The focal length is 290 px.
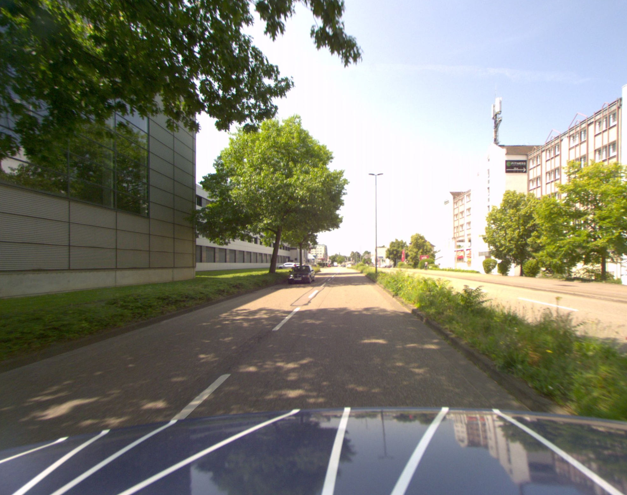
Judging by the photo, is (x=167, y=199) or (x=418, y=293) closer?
(x=418, y=293)

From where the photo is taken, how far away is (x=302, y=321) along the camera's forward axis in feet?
27.1

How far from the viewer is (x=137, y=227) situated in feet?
64.2

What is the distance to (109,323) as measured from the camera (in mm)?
7179

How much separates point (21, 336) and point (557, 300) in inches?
644

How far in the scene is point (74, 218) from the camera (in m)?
15.4

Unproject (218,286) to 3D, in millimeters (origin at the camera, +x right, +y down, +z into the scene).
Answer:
(-4232, 1804, 13865)

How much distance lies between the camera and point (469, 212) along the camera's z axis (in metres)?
57.5

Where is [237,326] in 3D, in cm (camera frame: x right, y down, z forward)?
(-194, 213, 790)

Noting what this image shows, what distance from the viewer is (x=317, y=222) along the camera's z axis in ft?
85.2

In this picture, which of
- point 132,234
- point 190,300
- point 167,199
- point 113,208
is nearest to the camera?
point 190,300

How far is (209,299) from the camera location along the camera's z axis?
11.9m

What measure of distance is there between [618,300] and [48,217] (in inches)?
963

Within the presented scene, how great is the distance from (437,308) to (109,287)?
17535 mm

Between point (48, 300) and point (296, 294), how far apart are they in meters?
9.80

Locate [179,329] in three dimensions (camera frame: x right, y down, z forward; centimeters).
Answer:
(-347, 219, 807)

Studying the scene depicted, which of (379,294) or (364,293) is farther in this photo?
(364,293)

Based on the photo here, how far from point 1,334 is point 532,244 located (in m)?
33.8

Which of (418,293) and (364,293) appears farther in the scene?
(364,293)

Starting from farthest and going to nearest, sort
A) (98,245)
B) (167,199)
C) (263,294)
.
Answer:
1. (167,199)
2. (98,245)
3. (263,294)

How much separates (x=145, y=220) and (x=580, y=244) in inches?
1109

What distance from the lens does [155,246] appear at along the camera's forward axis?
2113 cm

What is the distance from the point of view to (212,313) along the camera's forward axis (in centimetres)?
1030
